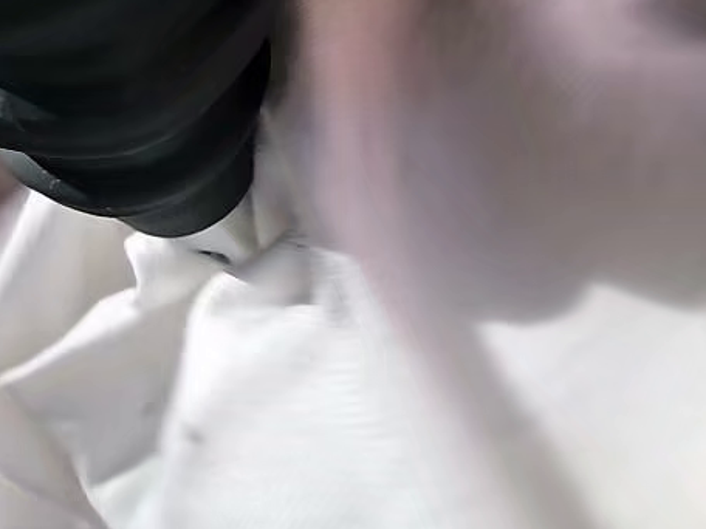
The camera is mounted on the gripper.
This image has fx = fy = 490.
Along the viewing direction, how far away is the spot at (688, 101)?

The camera is separated from the spot at (688, 101) by 7.2 cm.

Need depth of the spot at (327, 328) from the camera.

The distance from the camera to the spot at (327, 328) is 8.0 cm.

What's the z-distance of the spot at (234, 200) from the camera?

In this image, the depth of the spot at (234, 200) is roughly 8.0 cm.

